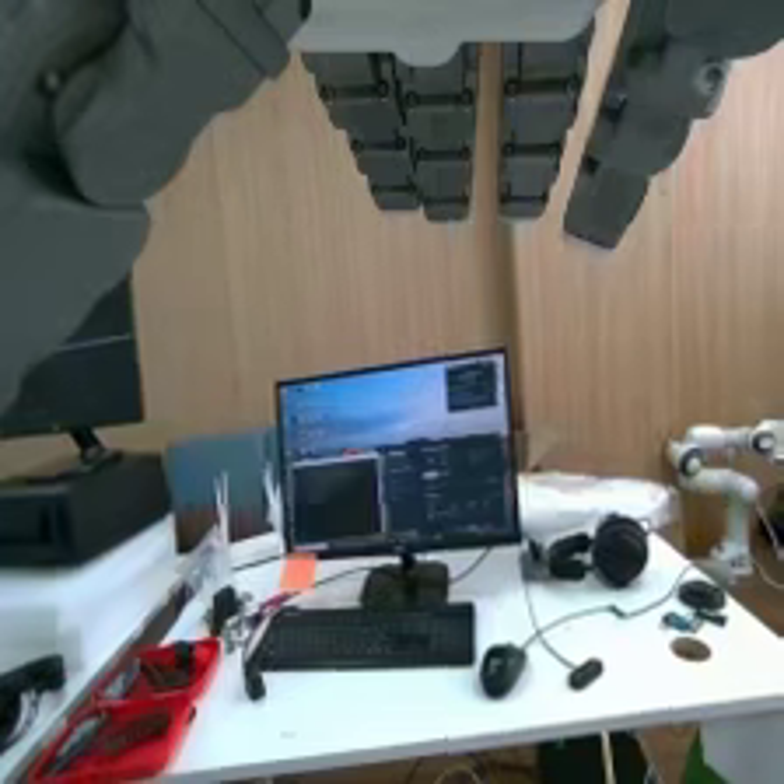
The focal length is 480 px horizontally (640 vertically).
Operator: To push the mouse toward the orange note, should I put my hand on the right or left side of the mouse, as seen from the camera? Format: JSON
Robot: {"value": "right"}
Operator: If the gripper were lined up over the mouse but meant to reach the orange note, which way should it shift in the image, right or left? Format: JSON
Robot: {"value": "left"}
